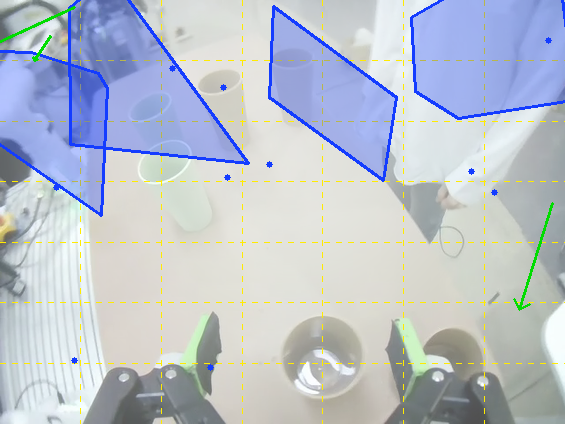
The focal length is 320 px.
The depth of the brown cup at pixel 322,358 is 43 cm.
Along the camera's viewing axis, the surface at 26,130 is 63 cm out.
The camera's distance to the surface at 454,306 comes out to 46 cm.
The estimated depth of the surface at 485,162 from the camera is 54 cm.
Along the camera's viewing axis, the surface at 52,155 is 76 cm out.
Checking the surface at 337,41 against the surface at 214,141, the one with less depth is the surface at 214,141.
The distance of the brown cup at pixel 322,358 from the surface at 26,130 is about 90 cm.
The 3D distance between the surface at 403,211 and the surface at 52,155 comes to 96 cm.
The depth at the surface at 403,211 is 55 cm.
